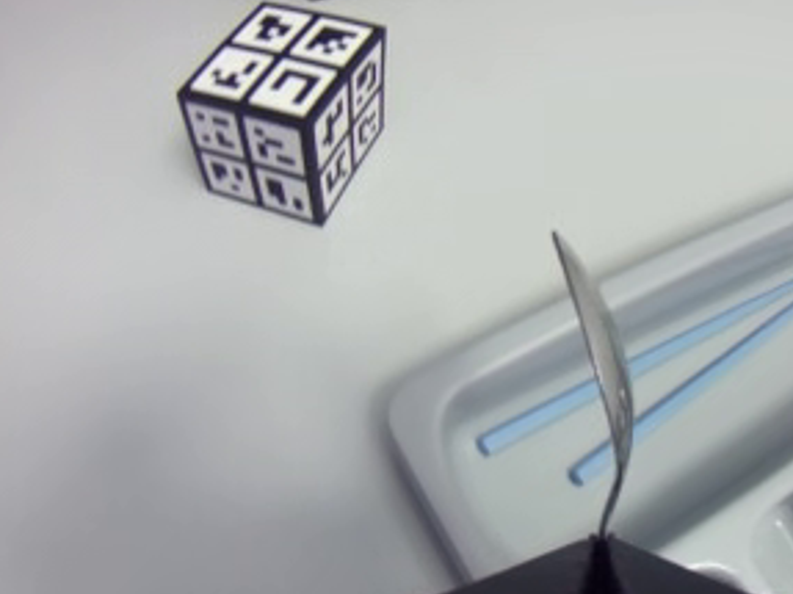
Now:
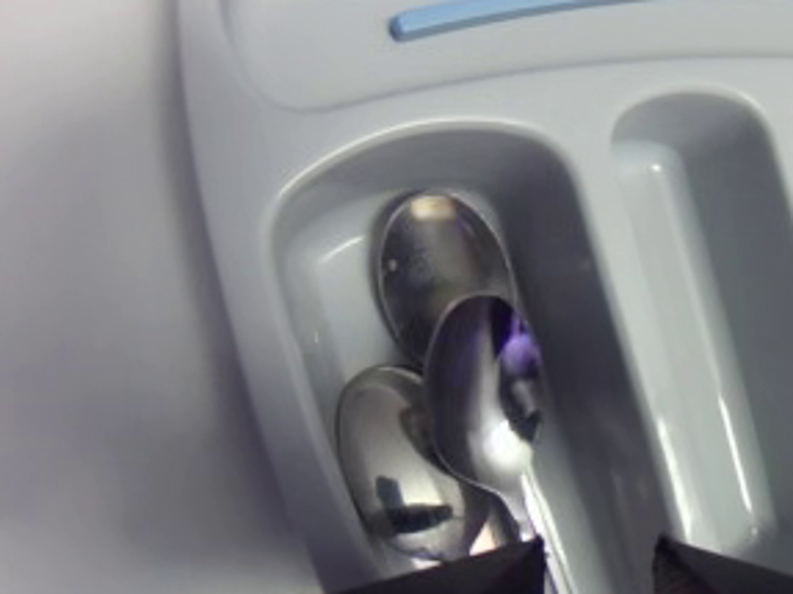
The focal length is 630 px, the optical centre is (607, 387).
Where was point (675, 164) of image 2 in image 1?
[789, 515]
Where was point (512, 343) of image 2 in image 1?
out of view
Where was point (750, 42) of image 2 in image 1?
out of view
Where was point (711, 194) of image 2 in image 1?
out of view
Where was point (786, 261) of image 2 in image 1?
out of view
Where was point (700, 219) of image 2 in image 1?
out of view
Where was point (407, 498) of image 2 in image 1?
out of view
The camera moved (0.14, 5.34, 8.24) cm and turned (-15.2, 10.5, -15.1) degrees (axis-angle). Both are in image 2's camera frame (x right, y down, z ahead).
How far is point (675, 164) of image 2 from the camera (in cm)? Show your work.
Match in image 1: (789, 515)
Lens distortion: too large to triangulate
Depth ~ 15.1 cm
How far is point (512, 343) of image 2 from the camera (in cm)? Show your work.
Match in image 1: out of view, so can't triangulate
Depth ~ 12.0 cm
